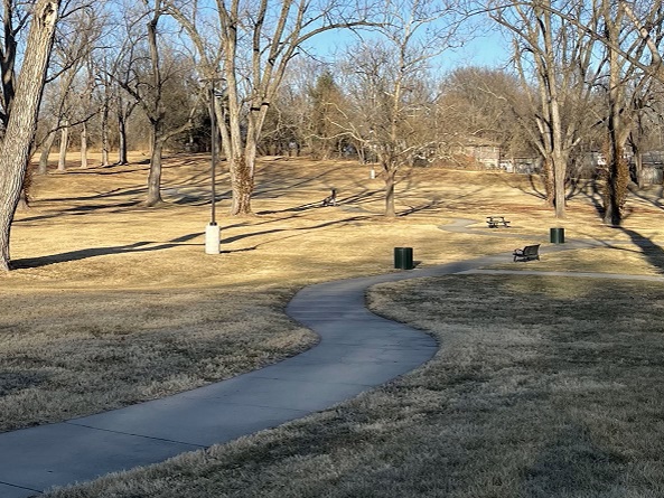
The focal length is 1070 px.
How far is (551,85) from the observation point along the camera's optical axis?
4097cm

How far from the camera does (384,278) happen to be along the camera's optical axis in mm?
24007

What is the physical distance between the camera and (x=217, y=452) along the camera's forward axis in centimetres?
736

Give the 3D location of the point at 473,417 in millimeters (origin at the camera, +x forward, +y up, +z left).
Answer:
(8318, -1278, -1073)

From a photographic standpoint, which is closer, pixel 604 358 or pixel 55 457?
pixel 55 457

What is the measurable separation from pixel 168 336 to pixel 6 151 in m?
10.3

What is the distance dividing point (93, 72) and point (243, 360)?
153 feet

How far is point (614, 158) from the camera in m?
39.4

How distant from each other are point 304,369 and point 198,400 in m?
1.95

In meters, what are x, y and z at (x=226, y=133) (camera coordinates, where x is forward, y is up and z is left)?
(44.79, 4.86, 4.42)

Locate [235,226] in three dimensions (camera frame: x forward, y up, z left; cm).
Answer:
(4032, 86, 362)

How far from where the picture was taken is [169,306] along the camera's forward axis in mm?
15740

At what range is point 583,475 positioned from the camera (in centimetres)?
638

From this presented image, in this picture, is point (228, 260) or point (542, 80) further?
point (542, 80)

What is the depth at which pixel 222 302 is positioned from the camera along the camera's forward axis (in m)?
16.9

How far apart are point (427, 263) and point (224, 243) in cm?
834

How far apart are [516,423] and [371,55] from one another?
43.2 metres

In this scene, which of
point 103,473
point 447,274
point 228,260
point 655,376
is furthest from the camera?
point 228,260

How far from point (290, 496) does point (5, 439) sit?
2.70 m

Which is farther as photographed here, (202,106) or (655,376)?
(202,106)

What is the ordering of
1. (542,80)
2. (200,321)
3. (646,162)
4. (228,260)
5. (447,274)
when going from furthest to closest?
1. (646,162)
2. (542,80)
3. (228,260)
4. (447,274)
5. (200,321)

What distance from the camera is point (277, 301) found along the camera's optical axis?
1837 centimetres

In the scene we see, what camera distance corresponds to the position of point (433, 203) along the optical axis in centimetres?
5623
